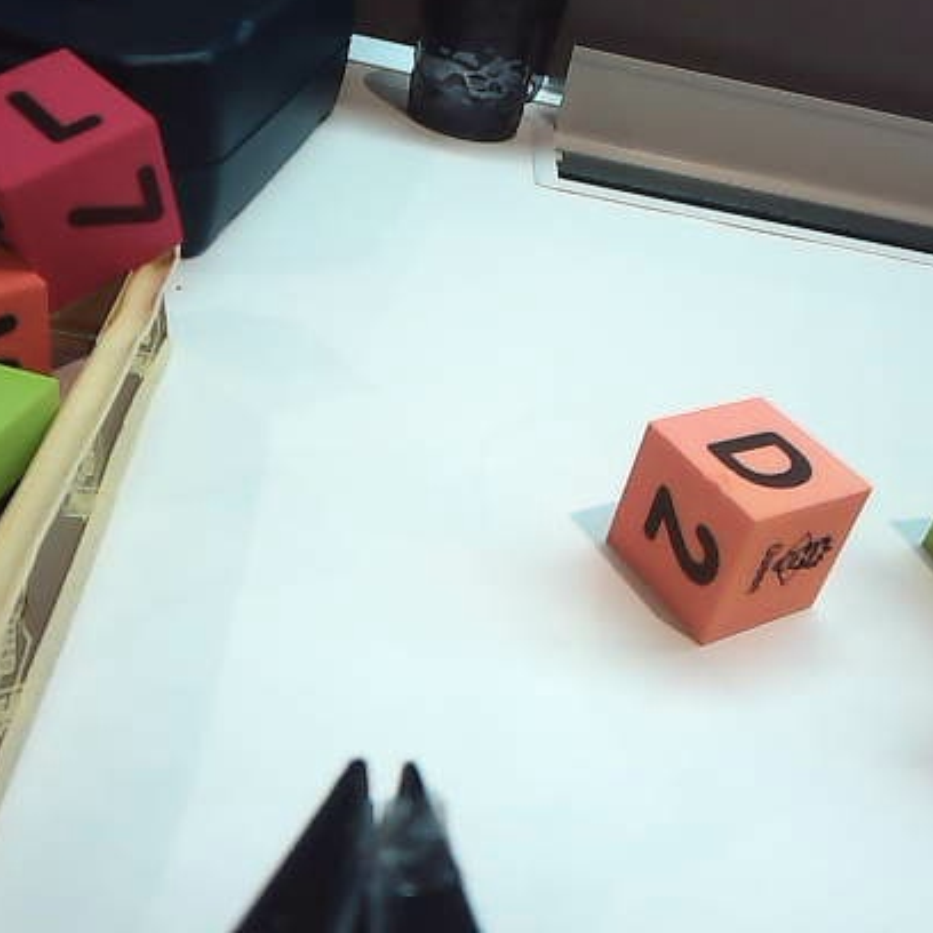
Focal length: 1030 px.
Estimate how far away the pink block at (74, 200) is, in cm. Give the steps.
Physical size: about 7.0 cm
Edges: (13, 70), (112, 279)
Size in the image = sqrt((112 - 13)^2 + (279 - 70)^2) = 231 px
Distance = focal length * physical size / size in the image = 1030 * 7.0 / 231 = 31.2 cm
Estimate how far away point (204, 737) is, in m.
0.26
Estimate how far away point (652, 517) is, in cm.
32.7
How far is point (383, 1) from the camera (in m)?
0.69
